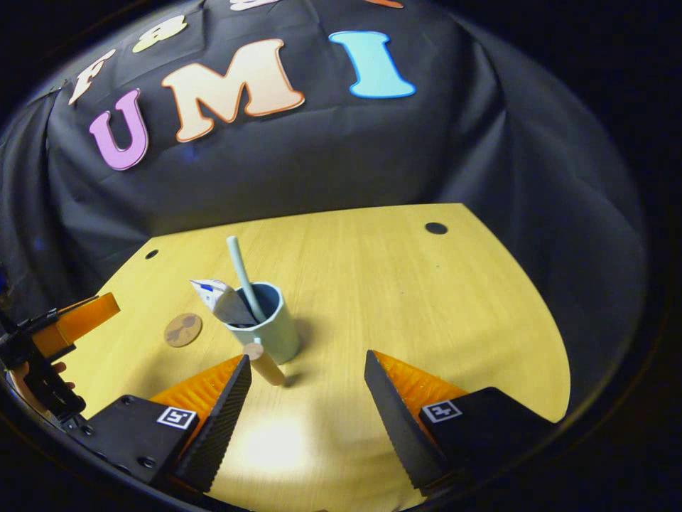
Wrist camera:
Input: How far from the camera would you say the surface at column 338, row 270 is? Give it in mm. Leave out the unit.
Output: 422
Input: Where in the image can you see a wooden handle? If something is missing from the image, reply "n/a".
Output: column 268, row 367
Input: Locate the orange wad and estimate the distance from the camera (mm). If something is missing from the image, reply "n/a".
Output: n/a
Input: Where in the image can you see the yellow wooden table? If something is missing from the image, reply "n/a".
Output: column 419, row 299
